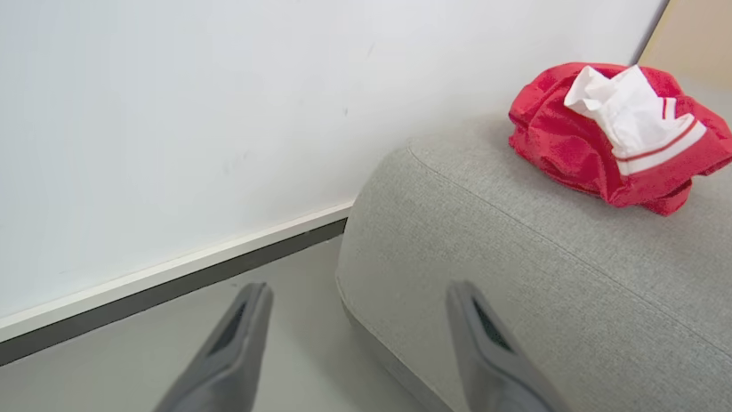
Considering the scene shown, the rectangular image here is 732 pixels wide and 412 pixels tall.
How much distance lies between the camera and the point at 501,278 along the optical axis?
395 mm

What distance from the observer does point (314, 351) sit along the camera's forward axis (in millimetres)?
627

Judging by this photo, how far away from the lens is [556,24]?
40.98 inches

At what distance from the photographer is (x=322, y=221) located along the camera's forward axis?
0.81 m

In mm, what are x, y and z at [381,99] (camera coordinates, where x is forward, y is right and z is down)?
(769, 25, -180)

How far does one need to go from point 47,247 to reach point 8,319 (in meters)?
0.11

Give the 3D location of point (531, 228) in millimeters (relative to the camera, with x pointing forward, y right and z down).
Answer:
(395, 148, 20)

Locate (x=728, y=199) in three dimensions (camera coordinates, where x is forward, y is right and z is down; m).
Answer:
(0.429, 0.354, -0.006)

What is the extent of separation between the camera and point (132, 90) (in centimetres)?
47.9

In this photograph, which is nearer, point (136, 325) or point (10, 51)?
point (10, 51)

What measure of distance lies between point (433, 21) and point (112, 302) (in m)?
0.66

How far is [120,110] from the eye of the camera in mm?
479

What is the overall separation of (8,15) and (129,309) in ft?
1.28

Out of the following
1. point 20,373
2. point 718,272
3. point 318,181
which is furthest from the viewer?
point 318,181

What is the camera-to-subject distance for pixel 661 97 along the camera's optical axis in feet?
1.37

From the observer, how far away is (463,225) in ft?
1.39

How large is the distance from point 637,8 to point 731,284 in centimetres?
126.0

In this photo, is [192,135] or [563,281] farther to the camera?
[192,135]

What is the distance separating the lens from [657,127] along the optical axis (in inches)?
14.69

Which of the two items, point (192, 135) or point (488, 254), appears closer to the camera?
point (488, 254)

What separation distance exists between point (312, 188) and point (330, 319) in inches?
9.02

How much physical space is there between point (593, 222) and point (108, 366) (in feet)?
1.96

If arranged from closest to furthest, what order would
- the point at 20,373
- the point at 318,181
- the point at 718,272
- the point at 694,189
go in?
1. the point at 718,272
2. the point at 694,189
3. the point at 20,373
4. the point at 318,181
